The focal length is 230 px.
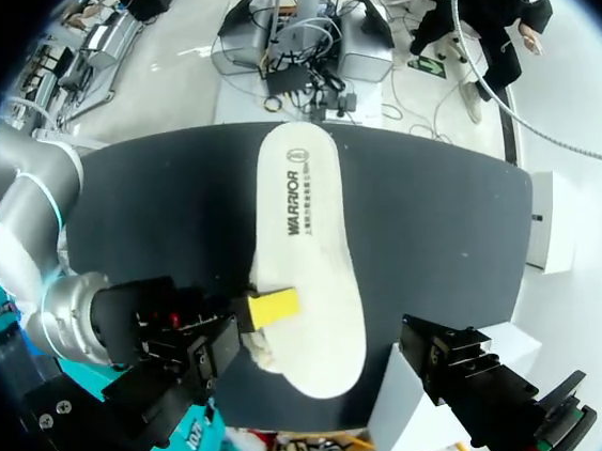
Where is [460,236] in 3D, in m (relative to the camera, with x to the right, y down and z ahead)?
(0.296, 0.016, 0.347)

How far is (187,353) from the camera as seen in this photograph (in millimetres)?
59

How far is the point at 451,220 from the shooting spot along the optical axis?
0.344 metres

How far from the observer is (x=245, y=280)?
351mm

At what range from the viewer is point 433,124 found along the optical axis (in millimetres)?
1060

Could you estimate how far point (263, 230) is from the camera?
6.72 inches

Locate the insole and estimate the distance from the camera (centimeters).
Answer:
(306, 246), 17.2 centimeters

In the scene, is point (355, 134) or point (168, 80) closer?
point (355, 134)

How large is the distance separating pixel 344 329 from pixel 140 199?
394mm

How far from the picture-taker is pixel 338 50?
0.798 meters

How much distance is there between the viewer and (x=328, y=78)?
0.912 meters

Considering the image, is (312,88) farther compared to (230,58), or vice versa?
(312,88)

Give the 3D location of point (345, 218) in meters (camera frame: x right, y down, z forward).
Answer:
(0.069, -0.011, 0.343)

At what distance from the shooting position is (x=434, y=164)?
335 millimetres

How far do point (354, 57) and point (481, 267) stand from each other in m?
0.896

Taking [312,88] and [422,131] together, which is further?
[422,131]

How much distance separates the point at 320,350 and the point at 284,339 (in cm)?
3.1

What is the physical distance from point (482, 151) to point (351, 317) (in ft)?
5.141
